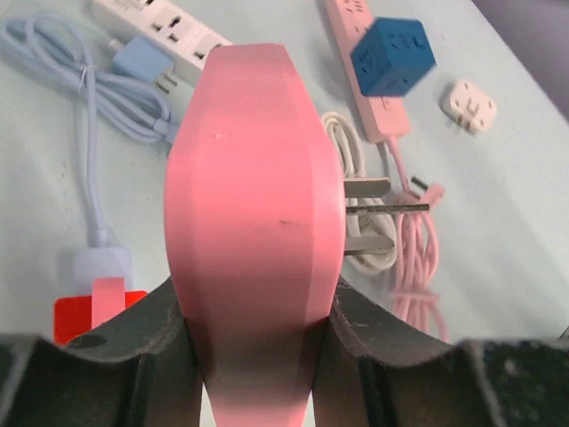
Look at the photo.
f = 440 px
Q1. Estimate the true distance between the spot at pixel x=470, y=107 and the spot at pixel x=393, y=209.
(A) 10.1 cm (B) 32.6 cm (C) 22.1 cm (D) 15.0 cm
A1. C

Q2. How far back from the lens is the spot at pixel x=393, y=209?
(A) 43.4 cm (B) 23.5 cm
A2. A

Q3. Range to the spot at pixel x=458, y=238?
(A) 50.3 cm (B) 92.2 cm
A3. A

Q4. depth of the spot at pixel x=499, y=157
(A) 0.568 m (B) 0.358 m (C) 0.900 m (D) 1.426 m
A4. A

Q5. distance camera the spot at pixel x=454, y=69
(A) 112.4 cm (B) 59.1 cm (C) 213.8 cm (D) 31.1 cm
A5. B

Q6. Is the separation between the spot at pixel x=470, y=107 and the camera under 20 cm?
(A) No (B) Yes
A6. A

